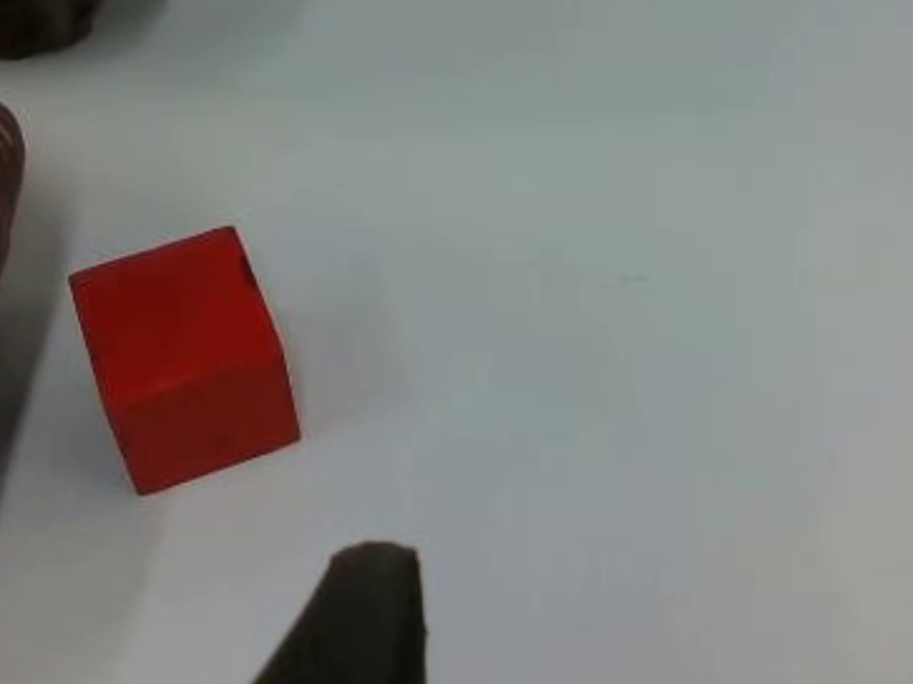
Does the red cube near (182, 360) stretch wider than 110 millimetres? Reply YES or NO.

NO

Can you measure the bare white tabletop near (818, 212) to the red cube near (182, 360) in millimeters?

Approx. 213 millimetres

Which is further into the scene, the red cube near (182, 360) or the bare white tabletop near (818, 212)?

The bare white tabletop

